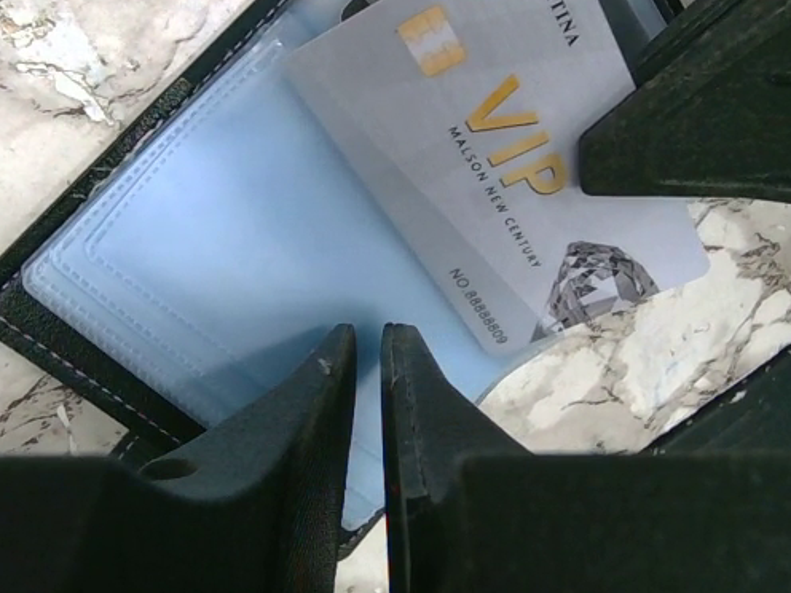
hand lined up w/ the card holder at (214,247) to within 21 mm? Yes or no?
no
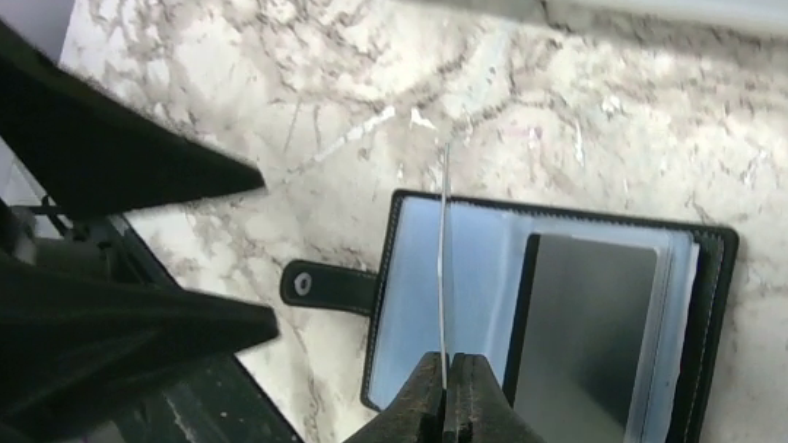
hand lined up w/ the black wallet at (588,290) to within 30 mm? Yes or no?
no
